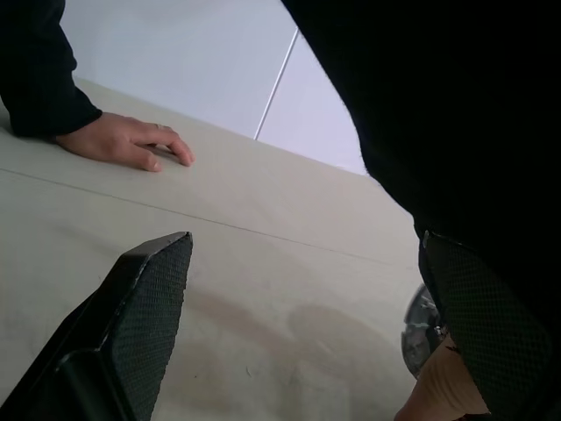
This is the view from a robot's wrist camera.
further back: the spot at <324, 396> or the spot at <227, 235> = spot at <227, 235>
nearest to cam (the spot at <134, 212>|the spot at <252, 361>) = spot at <252, 361>
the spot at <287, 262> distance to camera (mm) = 344
